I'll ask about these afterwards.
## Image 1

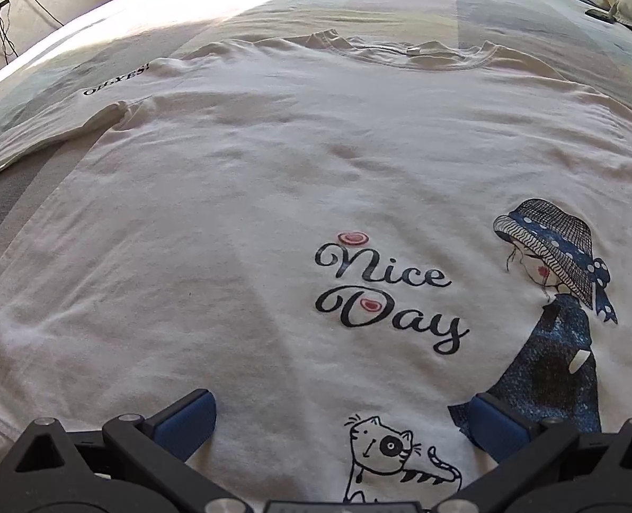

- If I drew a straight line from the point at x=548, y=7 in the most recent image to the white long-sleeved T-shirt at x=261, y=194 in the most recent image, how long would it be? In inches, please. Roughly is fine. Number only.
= 34
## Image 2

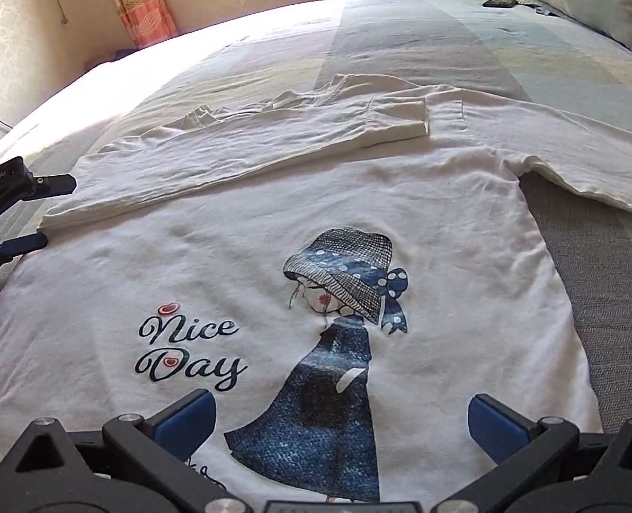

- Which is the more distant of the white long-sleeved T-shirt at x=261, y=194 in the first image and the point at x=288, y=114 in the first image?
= point at x=288, y=114 in the first image
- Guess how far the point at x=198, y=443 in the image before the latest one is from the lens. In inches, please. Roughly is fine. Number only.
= 5
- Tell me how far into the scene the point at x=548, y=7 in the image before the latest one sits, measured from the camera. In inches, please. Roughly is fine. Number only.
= 25
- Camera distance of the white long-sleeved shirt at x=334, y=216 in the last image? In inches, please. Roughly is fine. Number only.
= 10
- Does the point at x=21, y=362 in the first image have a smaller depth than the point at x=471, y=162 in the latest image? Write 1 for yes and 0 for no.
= 1
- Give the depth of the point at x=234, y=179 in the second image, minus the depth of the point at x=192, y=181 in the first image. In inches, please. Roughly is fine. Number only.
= 3
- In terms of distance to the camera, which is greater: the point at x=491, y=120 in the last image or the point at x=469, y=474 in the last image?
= point at x=491, y=120 in the last image
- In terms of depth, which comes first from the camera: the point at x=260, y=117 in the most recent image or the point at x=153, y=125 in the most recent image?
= point at x=260, y=117 in the most recent image
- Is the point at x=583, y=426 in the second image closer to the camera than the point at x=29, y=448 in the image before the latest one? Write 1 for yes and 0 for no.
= 0
